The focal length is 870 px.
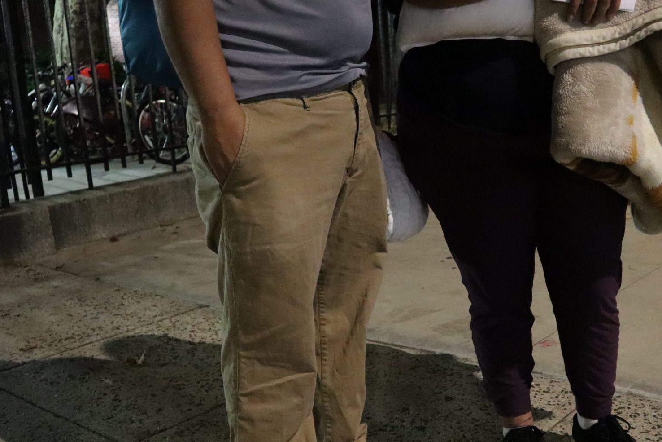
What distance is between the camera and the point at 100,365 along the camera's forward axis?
358 centimetres

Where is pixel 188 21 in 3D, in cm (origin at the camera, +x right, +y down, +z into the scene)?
(-28, -40, 178)

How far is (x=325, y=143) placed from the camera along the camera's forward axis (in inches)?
79.4

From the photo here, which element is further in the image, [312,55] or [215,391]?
[215,391]

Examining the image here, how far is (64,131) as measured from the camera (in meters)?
5.87

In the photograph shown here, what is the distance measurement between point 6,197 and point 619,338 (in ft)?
12.8

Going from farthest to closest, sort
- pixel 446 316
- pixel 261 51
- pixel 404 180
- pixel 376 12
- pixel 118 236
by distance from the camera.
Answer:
pixel 118 236 → pixel 446 316 → pixel 376 12 → pixel 404 180 → pixel 261 51

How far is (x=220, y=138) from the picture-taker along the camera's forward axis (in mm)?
1840

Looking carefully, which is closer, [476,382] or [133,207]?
[476,382]

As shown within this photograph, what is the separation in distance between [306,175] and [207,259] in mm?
3278

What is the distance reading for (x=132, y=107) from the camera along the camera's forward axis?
6.58 m

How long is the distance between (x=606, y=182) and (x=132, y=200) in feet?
14.3

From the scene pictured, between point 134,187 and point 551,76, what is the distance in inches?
169

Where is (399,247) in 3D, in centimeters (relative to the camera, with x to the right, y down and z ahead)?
(41, 16, 515)

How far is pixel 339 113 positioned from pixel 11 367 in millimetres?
2184

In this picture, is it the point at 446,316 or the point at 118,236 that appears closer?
the point at 446,316

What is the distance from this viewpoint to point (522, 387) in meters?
2.45

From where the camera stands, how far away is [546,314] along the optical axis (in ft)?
12.5

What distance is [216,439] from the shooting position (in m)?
2.87

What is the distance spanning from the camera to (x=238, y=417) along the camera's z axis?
80.2 inches

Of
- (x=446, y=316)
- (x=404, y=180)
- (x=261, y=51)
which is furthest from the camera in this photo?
(x=446, y=316)

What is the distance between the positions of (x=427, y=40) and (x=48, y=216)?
152 inches

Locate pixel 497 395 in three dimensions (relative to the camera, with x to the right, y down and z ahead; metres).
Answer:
(0.48, 0.50, 2.46)
